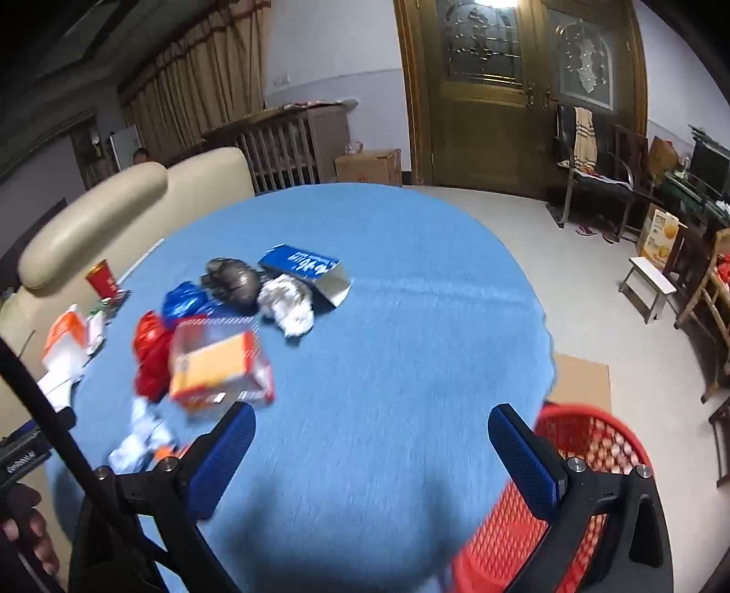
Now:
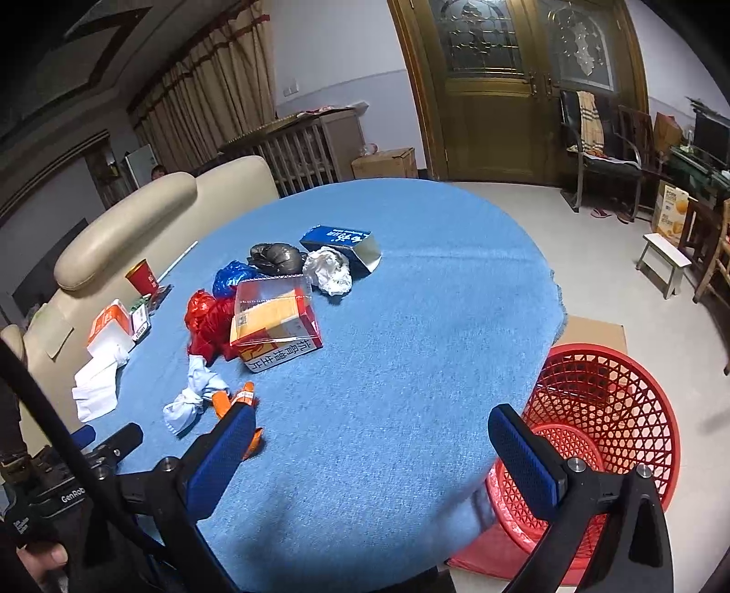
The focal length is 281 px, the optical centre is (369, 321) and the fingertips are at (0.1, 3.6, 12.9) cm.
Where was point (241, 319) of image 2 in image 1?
[185, 363]
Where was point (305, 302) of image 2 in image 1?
[254, 355]
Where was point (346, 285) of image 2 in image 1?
[307, 323]
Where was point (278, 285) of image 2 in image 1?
[226, 327]
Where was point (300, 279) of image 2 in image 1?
[250, 323]
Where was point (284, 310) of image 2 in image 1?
[230, 363]
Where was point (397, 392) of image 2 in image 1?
[359, 471]
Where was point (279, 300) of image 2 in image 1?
[227, 344]
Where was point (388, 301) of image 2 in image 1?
[355, 349]
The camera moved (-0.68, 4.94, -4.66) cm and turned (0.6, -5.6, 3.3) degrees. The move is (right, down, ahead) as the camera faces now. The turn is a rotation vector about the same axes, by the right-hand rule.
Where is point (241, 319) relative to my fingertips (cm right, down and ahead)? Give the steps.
Same point in image 1: (185, 363)
Lens distortion: too large to triangulate
Depth by eye: about 26.2 cm
Right of the camera: about -12.8 cm
Down from the camera: about -0.2 cm
Offset = (right, down, depth) - fingertips = (-12.8, -0.2, 26.2) - (0.1, 3.6, 12.9) = (-12.9, -3.8, 13.3) cm
Between the fingers? no
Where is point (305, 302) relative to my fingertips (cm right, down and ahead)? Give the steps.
Same point in image 1: (254, 355)
Lens distortion: small
With the camera's turn undone = (254, 355) rotated by (-0.6, 5.6, -3.3) degrees = (287, 362)
Disparity in y = 362 - 302 = 60 px
Pixels from centre = 362 - 321 = 41 px
Depth = (focal length * move down - pixels from centre * move ahead) / disparity = (281 * 4.94 - 41 * (-4.66)) / 60 = (1388.14 - (-191.06)) / 60 = 1579.2 / 60 = 26.3 cm
Right of the camera = (x - centre x) * depth / focal length = (305 - 369) * 26.3 / 281 = -6.0 cm
Down from the camera = (y - centre y) * depth / focal length = (302 - 321) * 26.3 / 281 = -1.8 cm
Offset = (right, down, depth) - fingertips = (-6.0, -1.8, 26.3) - (0.1, 3.6, 12.9) = (-6.1, -5.4, 13.4) cm
Between the fingers? no
